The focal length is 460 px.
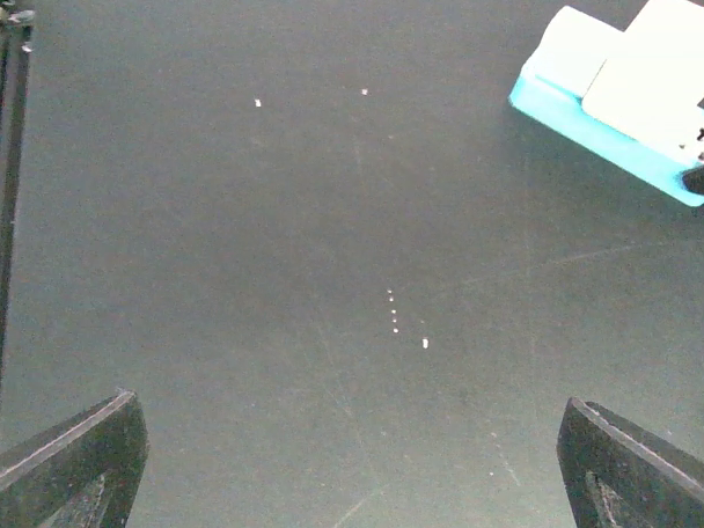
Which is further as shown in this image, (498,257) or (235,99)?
(235,99)

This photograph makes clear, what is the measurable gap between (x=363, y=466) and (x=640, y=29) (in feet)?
1.02

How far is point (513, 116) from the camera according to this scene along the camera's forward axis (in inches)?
13.71

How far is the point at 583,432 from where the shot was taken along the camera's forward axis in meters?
0.09

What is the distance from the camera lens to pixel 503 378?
0.932 feet

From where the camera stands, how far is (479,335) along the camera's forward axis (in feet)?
0.96

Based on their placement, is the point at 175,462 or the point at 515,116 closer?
the point at 175,462

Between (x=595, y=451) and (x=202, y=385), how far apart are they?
0.25 m

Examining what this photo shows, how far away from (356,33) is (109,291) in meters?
0.28

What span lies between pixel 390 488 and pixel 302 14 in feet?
1.23

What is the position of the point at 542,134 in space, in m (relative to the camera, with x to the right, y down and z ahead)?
(0.145, -0.099, 0.342)

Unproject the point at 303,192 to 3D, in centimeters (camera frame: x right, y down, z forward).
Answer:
(-3.5, -5.3, 33.1)

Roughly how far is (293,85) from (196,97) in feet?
0.26

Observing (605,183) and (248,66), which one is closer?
(605,183)

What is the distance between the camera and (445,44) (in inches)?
14.72

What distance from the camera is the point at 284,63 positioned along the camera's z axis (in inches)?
14.65

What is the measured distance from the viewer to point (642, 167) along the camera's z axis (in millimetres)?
319

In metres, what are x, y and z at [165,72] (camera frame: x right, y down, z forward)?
(-0.156, -0.160, 0.373)

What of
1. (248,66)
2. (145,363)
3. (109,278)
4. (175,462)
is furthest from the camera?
(248,66)

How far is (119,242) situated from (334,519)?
0.23 metres

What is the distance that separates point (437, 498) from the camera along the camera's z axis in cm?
26.2

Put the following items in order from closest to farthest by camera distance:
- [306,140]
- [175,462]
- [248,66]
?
[175,462]
[306,140]
[248,66]

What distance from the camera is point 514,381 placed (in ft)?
0.93
